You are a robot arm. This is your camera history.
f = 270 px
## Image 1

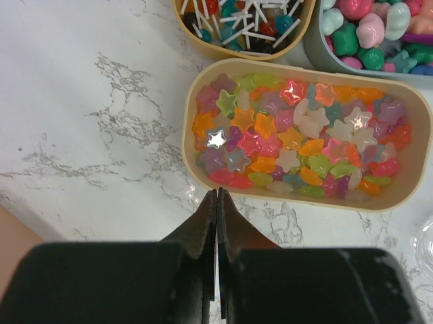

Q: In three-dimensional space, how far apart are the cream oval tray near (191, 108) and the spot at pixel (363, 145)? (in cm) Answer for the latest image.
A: 14.8 centimetres
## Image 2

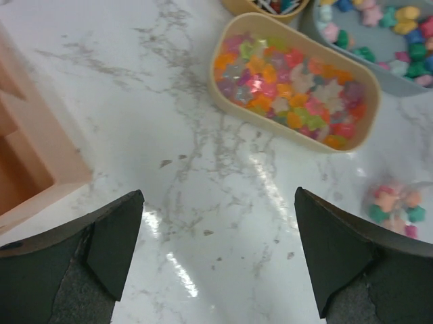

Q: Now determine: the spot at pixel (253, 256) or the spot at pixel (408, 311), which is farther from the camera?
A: the spot at pixel (253, 256)
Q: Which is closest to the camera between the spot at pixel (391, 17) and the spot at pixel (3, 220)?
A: the spot at pixel (3, 220)
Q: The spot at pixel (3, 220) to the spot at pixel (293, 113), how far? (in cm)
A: 28.2 centimetres
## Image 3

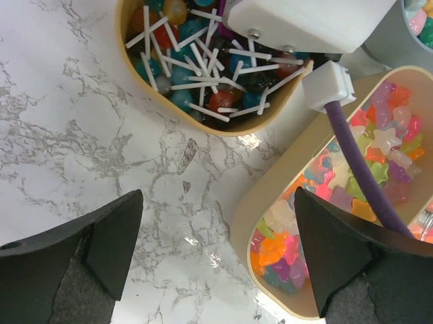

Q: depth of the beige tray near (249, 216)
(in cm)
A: 16.9 centimetres
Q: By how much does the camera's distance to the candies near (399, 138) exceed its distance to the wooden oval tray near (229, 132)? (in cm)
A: 5.2 centimetres
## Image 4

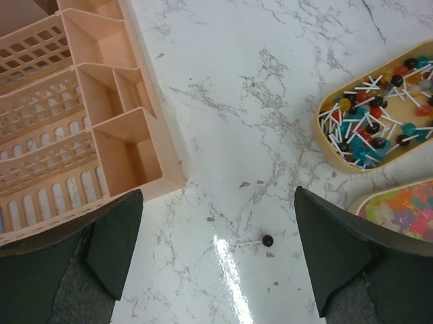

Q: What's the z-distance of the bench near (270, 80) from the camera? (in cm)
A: 36.4 centimetres
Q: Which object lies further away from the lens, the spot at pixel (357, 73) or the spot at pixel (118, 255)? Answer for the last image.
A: the spot at pixel (357, 73)
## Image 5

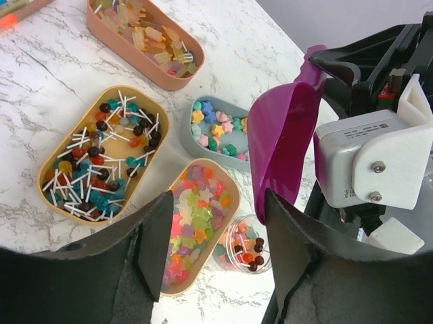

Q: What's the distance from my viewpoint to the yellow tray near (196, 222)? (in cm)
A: 39.2 centimetres
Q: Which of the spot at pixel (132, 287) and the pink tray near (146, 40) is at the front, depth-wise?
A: the spot at pixel (132, 287)
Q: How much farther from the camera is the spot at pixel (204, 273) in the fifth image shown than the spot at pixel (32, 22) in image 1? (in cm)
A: 15.8 centimetres
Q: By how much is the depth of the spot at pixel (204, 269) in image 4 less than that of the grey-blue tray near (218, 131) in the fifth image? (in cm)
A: 12.1 centimetres
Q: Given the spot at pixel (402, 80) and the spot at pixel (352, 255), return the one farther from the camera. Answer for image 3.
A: the spot at pixel (402, 80)
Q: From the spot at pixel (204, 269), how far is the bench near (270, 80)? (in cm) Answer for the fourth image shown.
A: 26.6 centimetres
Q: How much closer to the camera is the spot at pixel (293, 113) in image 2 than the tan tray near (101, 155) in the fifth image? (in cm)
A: 4.9 centimetres
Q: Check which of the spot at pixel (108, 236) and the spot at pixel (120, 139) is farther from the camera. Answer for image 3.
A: the spot at pixel (120, 139)
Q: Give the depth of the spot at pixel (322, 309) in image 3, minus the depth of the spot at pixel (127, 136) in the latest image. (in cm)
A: -27.3 centimetres
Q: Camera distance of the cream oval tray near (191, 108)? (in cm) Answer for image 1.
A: 21.3 centimetres
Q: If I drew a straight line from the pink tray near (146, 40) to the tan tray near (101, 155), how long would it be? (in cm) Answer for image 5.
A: 21.8 centimetres
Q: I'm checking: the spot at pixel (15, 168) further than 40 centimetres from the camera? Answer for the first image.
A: no
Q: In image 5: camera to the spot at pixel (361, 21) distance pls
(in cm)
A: 64.9 centimetres
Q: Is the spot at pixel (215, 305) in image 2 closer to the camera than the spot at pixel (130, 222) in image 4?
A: no
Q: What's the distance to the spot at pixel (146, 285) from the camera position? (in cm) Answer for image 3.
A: 19.0 centimetres
